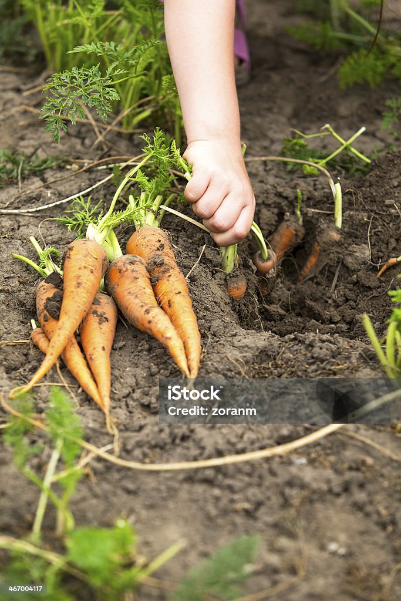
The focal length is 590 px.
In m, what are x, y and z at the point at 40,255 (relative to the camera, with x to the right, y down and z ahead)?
(-0.59, -0.17, 2.15)

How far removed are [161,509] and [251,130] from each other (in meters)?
2.22

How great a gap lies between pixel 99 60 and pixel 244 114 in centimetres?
84

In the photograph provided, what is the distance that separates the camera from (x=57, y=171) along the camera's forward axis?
2787 mm

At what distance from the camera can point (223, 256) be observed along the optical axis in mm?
2250

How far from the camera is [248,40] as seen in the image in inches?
154

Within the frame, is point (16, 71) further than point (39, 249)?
Yes

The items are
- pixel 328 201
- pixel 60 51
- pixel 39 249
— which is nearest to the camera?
pixel 39 249

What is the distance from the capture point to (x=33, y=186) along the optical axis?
106 inches

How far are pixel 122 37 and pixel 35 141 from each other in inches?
30.8

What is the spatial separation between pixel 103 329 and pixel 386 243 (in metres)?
1.25

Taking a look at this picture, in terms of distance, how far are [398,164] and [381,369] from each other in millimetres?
1222

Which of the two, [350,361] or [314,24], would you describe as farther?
[314,24]

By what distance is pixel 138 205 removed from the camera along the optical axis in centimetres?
227

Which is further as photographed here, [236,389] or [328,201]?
[328,201]

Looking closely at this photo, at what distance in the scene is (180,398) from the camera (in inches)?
70.1

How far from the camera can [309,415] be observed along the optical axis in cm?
170

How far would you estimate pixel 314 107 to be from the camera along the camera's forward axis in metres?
3.34

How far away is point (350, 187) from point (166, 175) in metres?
0.86

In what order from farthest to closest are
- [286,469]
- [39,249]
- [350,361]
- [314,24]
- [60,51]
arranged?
[314,24], [60,51], [39,249], [350,361], [286,469]

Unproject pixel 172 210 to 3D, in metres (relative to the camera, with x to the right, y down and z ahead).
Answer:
(-0.11, -0.36, 2.33)

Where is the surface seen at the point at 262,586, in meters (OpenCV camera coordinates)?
(0.14, 0.65, 1.33)

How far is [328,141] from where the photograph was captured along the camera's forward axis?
10.0 ft
